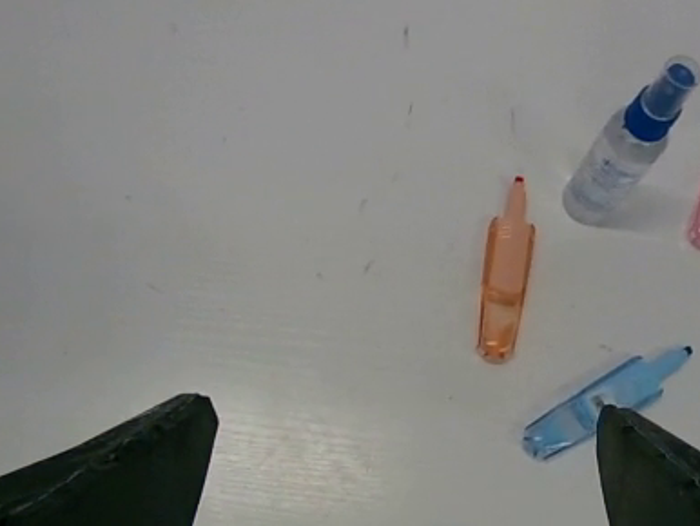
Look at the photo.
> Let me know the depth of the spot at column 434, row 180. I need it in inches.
16.9
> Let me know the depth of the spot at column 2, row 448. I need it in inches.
14.7
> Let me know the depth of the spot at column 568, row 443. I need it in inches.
14.4
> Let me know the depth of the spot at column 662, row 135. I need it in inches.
13.2
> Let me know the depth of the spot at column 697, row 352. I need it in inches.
15.4
